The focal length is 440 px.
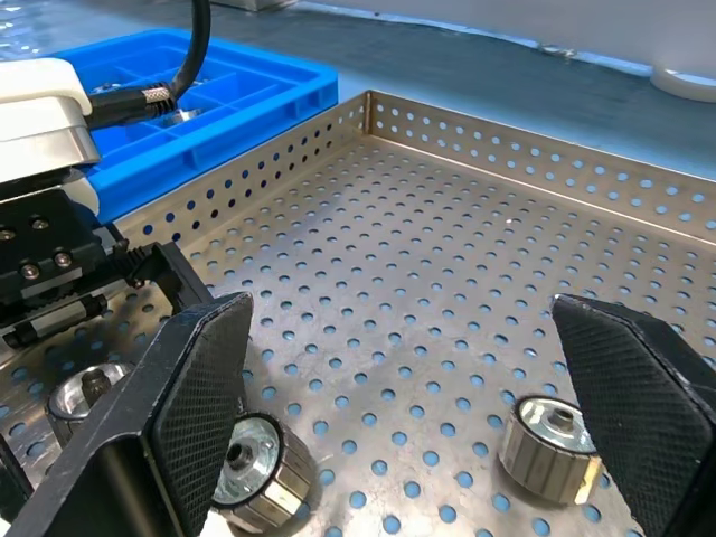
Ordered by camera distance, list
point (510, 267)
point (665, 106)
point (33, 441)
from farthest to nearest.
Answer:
point (665, 106)
point (510, 267)
point (33, 441)

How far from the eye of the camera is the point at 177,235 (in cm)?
26.9

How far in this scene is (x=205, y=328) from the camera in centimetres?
7.7

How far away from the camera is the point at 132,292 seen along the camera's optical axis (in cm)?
24.8

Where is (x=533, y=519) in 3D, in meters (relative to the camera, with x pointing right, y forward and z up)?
(0.066, 0.159, -0.090)

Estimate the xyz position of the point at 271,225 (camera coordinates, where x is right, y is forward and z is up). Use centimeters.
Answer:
(-5.4, 29.6, 3.2)

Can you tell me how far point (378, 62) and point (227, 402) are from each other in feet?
1.666

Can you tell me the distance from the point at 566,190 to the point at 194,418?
0.314m

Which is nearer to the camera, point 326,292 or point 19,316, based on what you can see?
point 19,316

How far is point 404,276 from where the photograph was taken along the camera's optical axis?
25.7 centimetres

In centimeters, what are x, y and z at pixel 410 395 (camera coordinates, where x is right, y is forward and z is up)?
(2.6, 19.8, -5.5)

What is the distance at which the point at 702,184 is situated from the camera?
0.266 m

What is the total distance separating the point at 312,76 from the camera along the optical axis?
1.136 ft

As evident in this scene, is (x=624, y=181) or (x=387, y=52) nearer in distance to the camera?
(x=624, y=181)

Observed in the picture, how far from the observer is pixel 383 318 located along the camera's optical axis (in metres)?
0.233

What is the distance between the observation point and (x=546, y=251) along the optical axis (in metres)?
0.272

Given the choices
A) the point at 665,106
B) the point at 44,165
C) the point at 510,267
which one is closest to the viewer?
the point at 44,165

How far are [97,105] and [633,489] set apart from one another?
194 mm

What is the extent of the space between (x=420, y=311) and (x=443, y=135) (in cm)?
17.5

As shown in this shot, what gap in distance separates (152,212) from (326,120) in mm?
157

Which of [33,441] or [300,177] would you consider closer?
[33,441]

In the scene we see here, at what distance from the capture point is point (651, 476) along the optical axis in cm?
6.8
